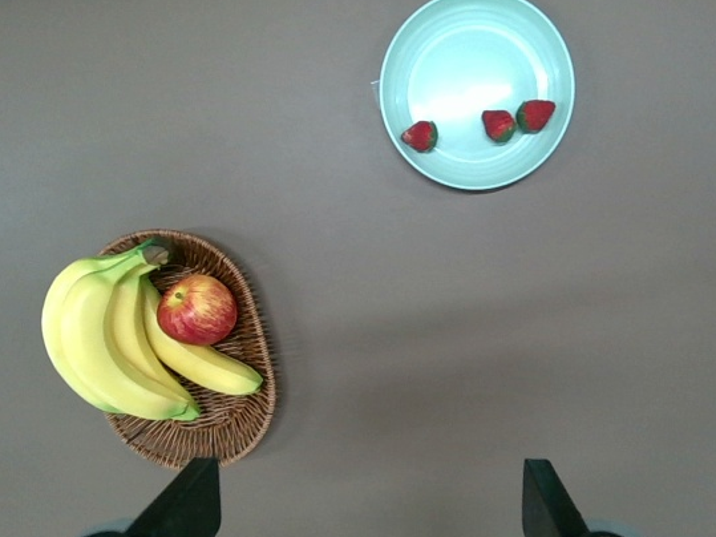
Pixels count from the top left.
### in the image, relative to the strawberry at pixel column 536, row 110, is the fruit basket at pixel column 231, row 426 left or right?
left

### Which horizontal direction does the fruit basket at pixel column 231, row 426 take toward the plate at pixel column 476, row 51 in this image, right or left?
right

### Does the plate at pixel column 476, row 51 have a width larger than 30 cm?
No

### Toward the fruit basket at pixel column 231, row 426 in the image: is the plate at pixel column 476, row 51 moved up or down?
down

